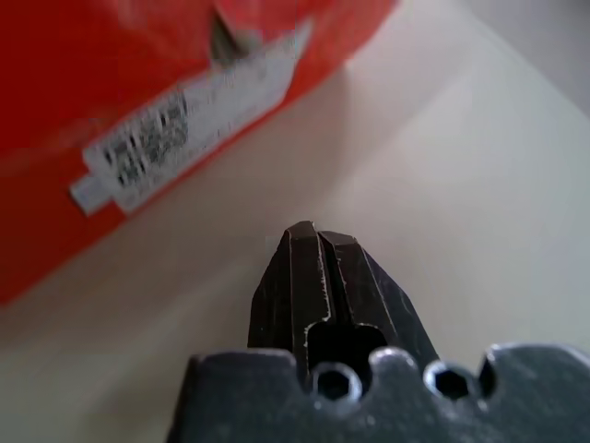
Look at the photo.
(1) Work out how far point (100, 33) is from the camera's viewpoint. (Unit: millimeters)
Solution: 63 millimeters.
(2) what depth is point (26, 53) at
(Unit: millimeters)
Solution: 60 millimeters from the camera.
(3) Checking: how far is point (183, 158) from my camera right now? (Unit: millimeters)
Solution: Estimated at 94 millimeters.
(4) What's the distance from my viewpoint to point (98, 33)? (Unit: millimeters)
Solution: That's 63 millimeters.
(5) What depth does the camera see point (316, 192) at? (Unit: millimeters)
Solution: Point (316, 192) sits about 118 millimeters away.
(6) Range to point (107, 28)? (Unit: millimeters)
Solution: 63 millimeters from the camera.
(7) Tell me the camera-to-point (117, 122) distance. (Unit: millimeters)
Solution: Looks like 71 millimeters.
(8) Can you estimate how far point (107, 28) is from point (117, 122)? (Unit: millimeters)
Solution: Best guess: 16 millimeters.
